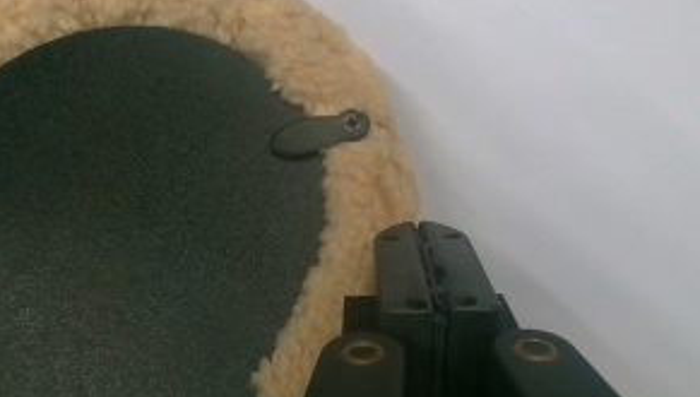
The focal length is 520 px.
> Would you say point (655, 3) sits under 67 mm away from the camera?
No
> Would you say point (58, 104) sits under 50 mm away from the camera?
No
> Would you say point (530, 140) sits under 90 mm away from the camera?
No
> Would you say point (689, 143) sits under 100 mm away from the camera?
No
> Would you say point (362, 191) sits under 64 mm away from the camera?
No
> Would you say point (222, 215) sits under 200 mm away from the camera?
Yes
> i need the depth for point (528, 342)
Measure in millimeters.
Approx. 70 mm
